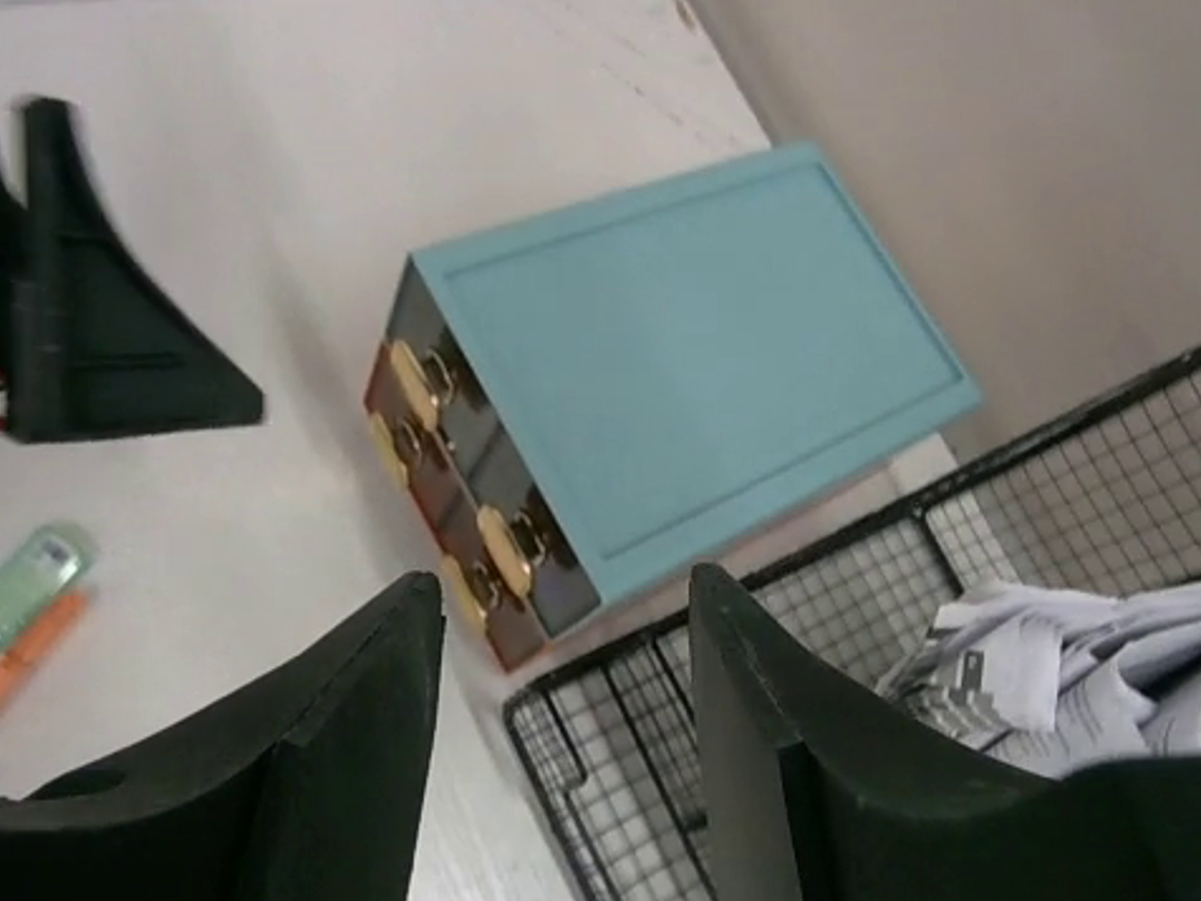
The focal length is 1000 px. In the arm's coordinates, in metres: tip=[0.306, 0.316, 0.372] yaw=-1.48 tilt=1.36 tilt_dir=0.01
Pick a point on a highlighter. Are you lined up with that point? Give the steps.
Highlighter: at (6, 675)
Going straight down, the gripper lands at: (308, 837)
Offset right in the picture ~ -0.130 m
Offset up in the picture ~ 0.056 m
Picture right, in the arm's axes = (cos(yaw), sin(yaw)) = (cos(-1.48), sin(-1.48)) = (0.091, -0.996)
Picture up, in the arm's axes = (-sin(yaw), cos(yaw)) = (0.996, 0.091)
Move = offset right * picture right + offset up * picture up = -0.130 * (0.091, -0.996) + 0.056 * (0.996, 0.091) = (0.044, 0.135) m
Target = tip + move = (0.306, 0.316) + (0.044, 0.135) = (0.350, 0.451) m
Distance to move = sqrt(0.044**2 + 0.135**2) = 0.142 m
Lined up (within 0.02 m)? 0.142 >= 0.02, so no
